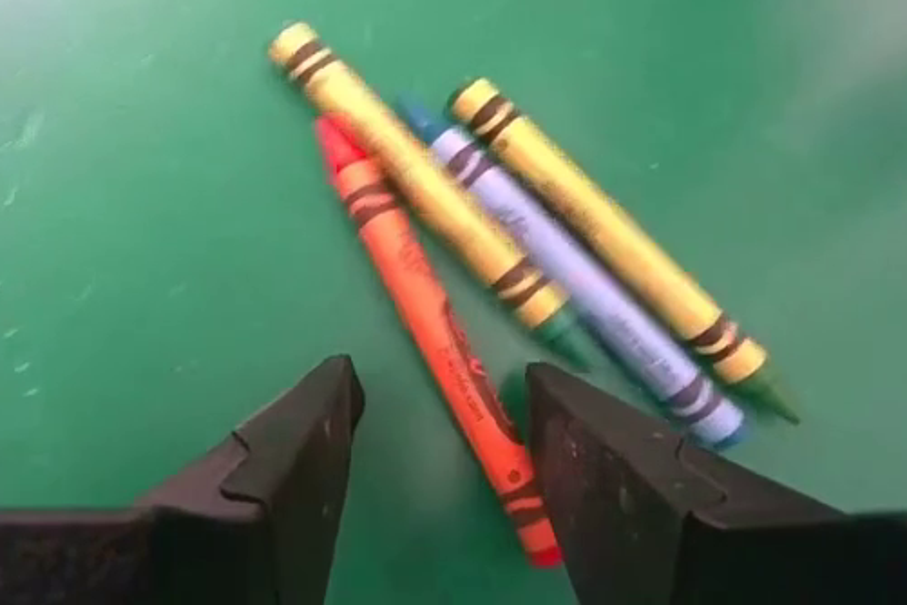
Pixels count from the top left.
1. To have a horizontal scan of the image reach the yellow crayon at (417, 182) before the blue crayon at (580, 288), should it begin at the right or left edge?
left
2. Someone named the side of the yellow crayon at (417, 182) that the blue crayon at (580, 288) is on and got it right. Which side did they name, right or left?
right
